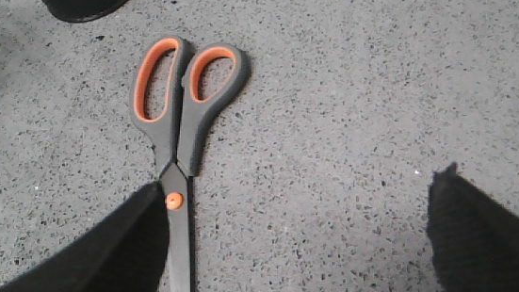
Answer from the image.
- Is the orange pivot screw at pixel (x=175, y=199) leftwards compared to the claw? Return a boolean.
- true
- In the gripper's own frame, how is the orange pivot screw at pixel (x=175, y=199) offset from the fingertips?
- left by 2.8 inches, down by 3.3 inches, forward by 5.1 inches
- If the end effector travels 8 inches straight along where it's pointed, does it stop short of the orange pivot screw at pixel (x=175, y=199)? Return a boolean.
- false
